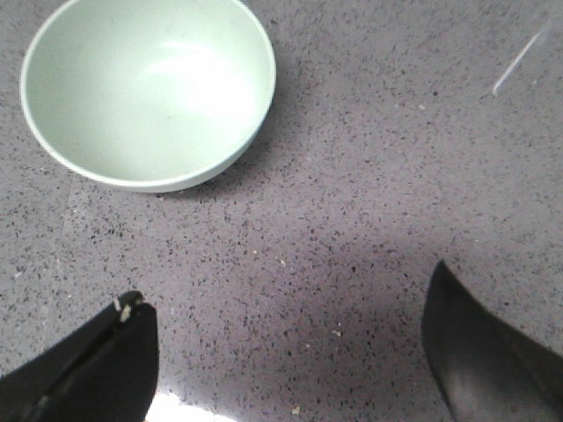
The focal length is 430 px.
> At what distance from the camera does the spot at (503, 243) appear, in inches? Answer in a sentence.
The camera is separated from the spot at (503, 243) by 10.6 inches.
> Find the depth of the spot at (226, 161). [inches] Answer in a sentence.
In camera coordinates, the spot at (226, 161) has a depth of 8.7 inches.
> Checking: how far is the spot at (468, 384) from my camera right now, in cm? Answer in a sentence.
The distance from the camera to the spot at (468, 384) is 9.0 centimetres.
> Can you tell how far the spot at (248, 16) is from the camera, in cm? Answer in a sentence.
The spot at (248, 16) appears at a camera distance of 25.2 centimetres.
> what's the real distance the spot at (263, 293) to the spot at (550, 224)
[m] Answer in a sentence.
A string stretched from the spot at (263, 293) to the spot at (550, 224) would measure 0.184 metres.
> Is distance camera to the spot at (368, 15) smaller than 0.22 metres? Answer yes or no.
no
